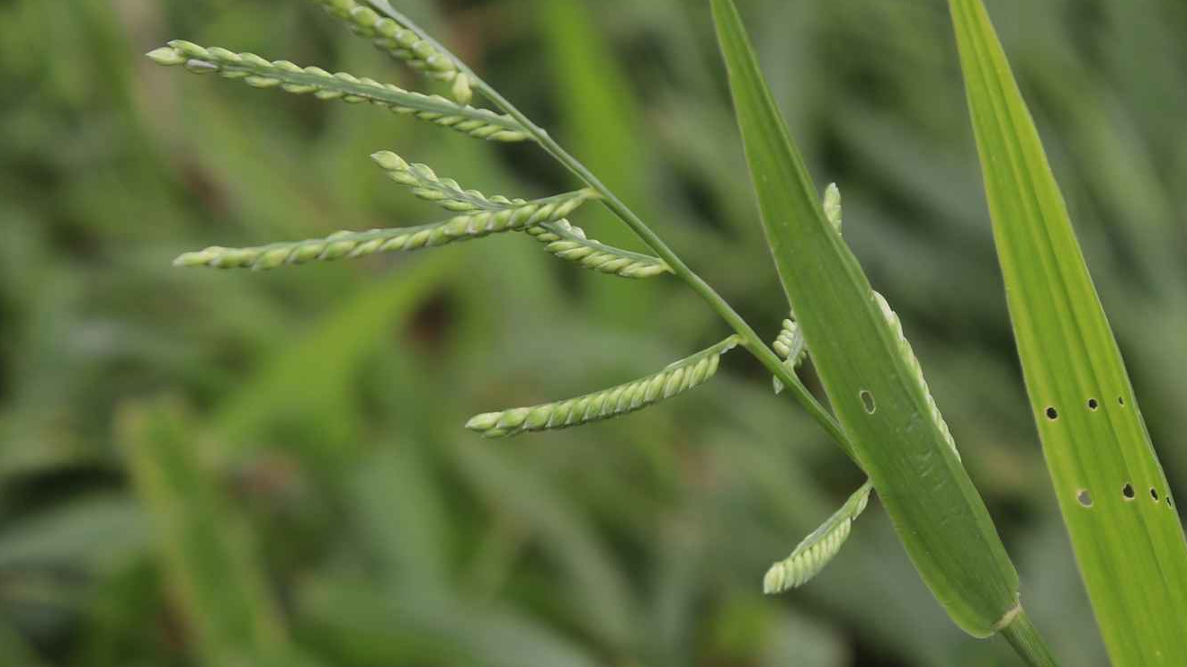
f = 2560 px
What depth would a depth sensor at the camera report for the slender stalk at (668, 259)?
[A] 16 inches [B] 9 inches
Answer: [B] 9 inches
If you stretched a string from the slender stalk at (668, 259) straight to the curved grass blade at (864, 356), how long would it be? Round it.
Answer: 1 inch
